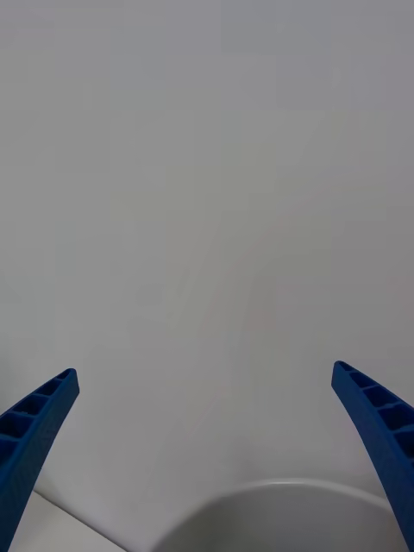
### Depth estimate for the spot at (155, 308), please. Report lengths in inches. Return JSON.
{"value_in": 10.0}

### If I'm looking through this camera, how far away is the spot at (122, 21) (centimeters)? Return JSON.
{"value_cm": 20.0}

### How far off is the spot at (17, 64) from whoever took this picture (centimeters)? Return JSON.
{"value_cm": 24.6}

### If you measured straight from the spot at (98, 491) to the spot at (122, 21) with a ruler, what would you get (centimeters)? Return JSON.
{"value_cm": 44.7}

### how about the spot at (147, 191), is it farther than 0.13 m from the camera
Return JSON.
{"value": true}

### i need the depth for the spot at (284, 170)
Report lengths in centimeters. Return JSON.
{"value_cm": 18.2}

